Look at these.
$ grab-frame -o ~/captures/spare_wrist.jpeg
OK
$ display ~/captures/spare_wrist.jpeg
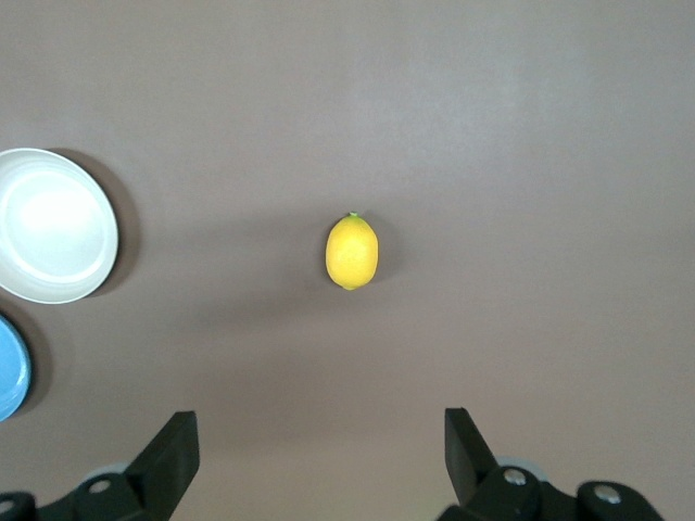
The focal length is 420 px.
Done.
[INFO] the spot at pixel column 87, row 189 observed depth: 517 mm.
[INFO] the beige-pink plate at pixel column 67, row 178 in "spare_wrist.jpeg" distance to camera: 515 mm.
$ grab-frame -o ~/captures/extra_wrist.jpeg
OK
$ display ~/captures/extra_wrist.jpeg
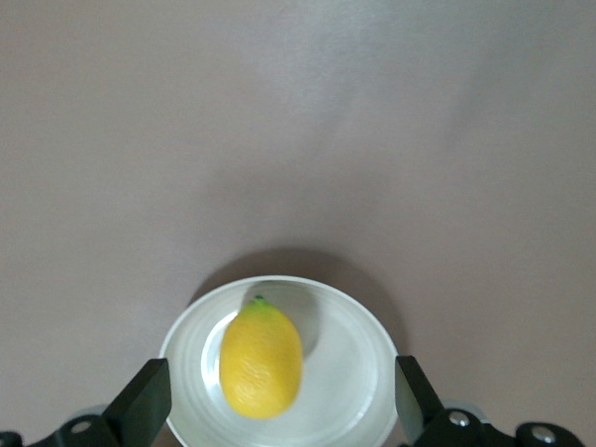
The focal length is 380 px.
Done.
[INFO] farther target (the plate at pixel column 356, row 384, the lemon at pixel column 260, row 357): The plate.
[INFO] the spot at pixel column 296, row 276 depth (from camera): 311 mm.
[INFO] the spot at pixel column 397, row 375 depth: 142 mm.
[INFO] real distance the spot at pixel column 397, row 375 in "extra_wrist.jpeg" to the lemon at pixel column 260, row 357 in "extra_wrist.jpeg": 143 mm.
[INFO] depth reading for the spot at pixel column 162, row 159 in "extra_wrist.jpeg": 292 mm.
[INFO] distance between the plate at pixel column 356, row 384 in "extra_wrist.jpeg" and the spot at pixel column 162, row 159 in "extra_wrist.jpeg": 240 mm.
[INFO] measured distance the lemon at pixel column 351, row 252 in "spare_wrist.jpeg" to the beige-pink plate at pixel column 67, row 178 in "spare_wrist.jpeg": 367 mm.
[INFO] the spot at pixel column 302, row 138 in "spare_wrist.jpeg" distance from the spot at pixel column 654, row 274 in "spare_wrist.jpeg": 468 mm.
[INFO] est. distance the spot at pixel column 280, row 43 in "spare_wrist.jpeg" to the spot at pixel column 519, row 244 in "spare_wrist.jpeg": 372 mm.
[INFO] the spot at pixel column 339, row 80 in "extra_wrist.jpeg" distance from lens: 273 mm.
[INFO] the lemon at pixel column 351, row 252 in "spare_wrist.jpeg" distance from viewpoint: 478 mm.
